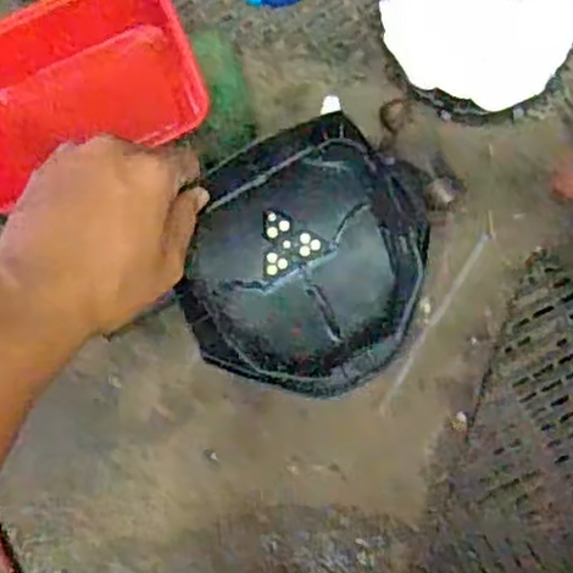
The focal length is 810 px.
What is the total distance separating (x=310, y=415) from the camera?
0.636 m

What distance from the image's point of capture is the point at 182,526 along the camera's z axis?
64.6 centimetres

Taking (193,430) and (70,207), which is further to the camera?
(193,430)

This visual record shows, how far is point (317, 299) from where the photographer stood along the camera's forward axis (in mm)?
575

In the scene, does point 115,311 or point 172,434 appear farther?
point 172,434

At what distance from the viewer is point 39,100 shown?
0.589 metres

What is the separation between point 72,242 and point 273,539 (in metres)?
0.346

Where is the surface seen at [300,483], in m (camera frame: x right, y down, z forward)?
(0.011, 0.158, 0.635)

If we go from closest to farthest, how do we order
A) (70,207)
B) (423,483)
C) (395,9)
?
(70,207) < (395,9) < (423,483)

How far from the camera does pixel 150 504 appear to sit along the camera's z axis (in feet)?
2.133

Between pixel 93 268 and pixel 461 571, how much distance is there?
0.385 meters

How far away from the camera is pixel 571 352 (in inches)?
23.62

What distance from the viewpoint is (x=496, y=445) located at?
0.602 m

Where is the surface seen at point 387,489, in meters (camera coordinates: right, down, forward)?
(0.079, 0.160, 0.624)

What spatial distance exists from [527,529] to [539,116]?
0.308 meters

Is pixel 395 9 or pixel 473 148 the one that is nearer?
pixel 395 9

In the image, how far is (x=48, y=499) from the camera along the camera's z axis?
650 millimetres

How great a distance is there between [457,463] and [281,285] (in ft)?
0.643

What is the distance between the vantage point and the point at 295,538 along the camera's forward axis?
24.83 inches

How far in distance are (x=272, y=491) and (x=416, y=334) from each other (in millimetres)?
170

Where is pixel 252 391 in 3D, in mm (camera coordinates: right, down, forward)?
(-27, 85, 640)

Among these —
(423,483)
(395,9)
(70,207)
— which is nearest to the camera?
(70,207)

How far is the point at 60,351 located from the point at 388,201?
0.914 feet
